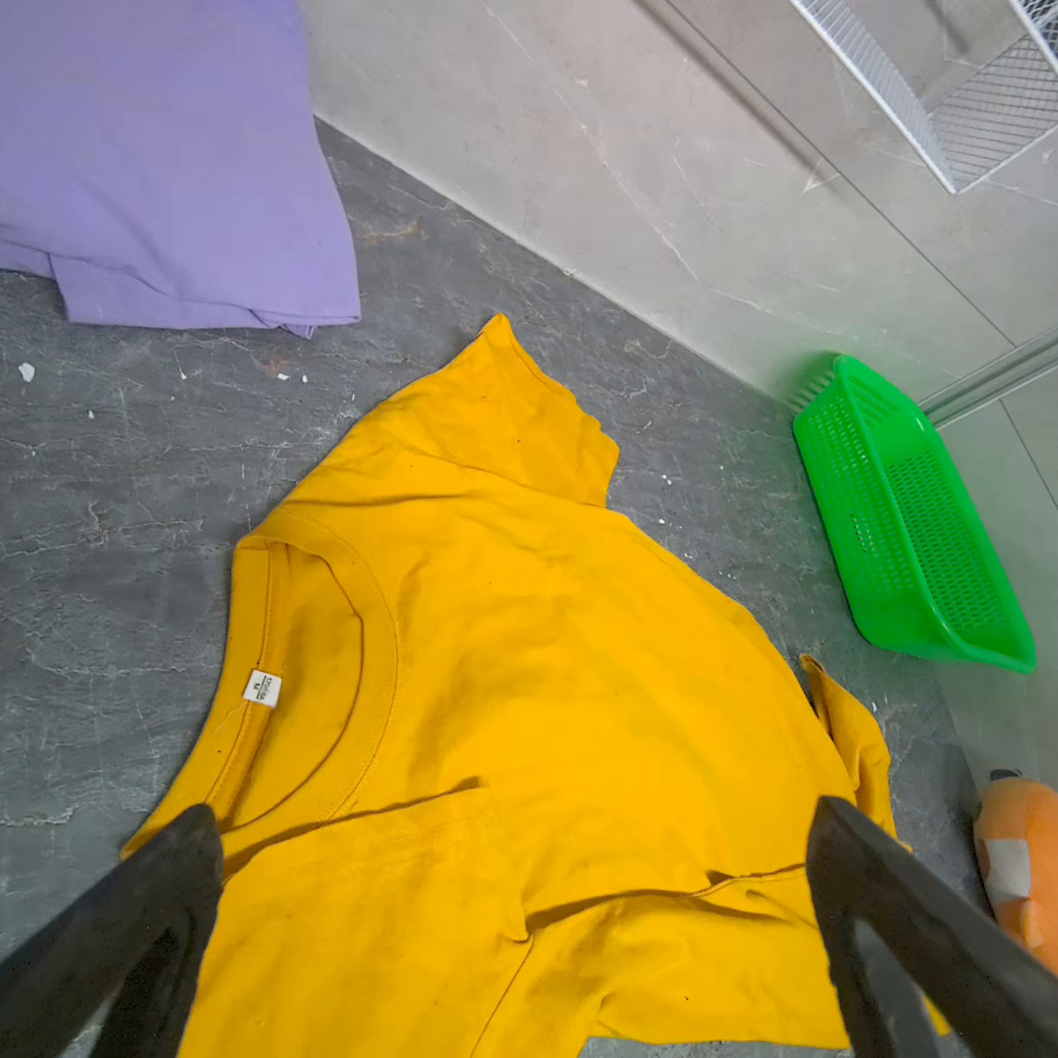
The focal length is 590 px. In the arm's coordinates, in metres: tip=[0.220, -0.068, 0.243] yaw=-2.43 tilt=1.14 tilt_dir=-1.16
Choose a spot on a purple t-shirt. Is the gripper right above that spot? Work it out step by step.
Purple t-shirt: pixel (109, 156)
Where the gripper would land: (224, 892)
Offset right in the picture ≈ -0.150 m
Offset up in the picture ≈ 0.315 m
Picture right, in the arm's axes = (cos(yaw), sin(yaw)) = (cos(-2.43), sin(-2.43)) = (-0.757, -0.653)
Picture up, in the arm's axes = (-sin(yaw), cos(yaw)) = (0.653, -0.757)
Move = offset right * picture right + offset up * picture up = -0.150 * (-0.757, -0.653) + 0.315 * (0.653, -0.757) = (0.319, -0.141) m
New position = tip + move = (0.220, -0.068) + (0.319, -0.141) = (0.539, -0.209) m
Length of the move = sqrt(0.319^2 + (-0.141)^2) = 0.349 m
Lined up (within 0.02 m)? 0.349 >= 0.02, so no
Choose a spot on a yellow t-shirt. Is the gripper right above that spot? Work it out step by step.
Yellow t-shirt: pixel (515, 809)
Where the gripper would land: (224, 892)
Offset right in the picture ≈ 0.147 m
Offset up in the picture ≈ 0.041 m
Picture right, in the arm's axes = (cos(yaw), sin(yaw)) = (cos(-2.43), sin(-2.43)) = (-0.757, -0.653)
Picture up, in the arm's axes = (-sin(yaw), cos(yaw)) = (0.653, -0.757)
Move = offset right * picture right + offset up * picture up = 0.147 * (-0.757, -0.653) + 0.041 * (0.653, -0.757) = (-0.085, -0.127) m
New position = tip + move = (0.220, -0.068) + (-0.085, -0.127) = (0.135, -0.195) m
Length of the move = sqrt((-0.085)^2 + (-0.127)^2) = 0.153 m
Lined up (within 0.02 m)? 0.153 >= 0.02, so no
